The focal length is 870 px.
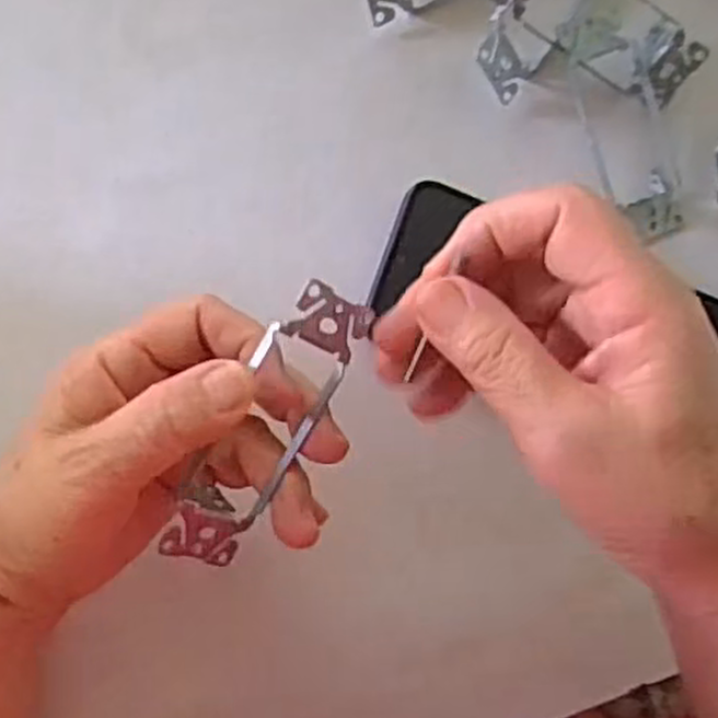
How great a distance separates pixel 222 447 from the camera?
32.4 cm

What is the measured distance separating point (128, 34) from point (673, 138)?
26.1 centimetres

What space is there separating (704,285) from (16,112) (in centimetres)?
32.9

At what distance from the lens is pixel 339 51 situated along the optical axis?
0.416 meters

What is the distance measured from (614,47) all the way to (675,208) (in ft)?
0.263

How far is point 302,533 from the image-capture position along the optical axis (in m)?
0.305

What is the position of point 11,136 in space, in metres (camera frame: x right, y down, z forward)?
(-0.155, -0.098, 0.382)

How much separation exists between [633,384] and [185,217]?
0.214m

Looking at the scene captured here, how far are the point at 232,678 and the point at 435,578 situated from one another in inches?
3.95

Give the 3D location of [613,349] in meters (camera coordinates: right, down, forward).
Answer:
(0.075, -0.002, 0.271)

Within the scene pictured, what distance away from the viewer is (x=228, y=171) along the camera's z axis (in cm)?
40.0

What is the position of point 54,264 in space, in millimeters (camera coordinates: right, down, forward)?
(-135, -41, 377)

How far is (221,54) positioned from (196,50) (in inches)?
0.45

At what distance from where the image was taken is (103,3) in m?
0.398

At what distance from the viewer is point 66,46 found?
0.392m

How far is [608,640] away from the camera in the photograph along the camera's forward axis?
0.393 metres

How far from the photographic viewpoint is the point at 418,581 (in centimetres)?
38.9

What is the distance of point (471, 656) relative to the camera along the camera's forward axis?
386 millimetres
